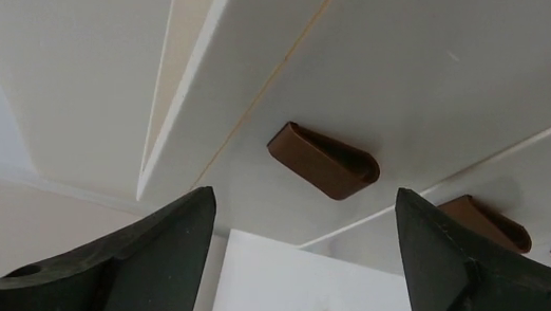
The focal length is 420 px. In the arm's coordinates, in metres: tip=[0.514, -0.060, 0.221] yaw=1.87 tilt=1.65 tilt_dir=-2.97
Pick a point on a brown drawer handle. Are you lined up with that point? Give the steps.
Brown drawer handle: at (323, 159)
Where the gripper would land if lowered vertically: (329, 208)
Error right in the image ≈ 0.018 m
Error up in the image ≈ 0.003 m
Image right, in the arm's axes = (cos(yaw), sin(yaw)) = (cos(1.87), sin(1.87)) = (-0.295, 0.956)
Image up, in the arm's axes = (-sin(yaw), cos(yaw)) = (-0.956, -0.295)
Move = error right × image right + error up × image up = 0.018 × (-0.295, 0.956) + 0.003 × (-0.956, -0.295) = (-0.008, 0.016) m
New position = tip + move = (0.514, -0.060) + (-0.008, 0.016) = (0.506, -0.044) m
Length of the move = √((-0.008)² + 0.016²) = 0.018 m
Lined up (within 0.02 m)? 0.018 < 0.02, so yes
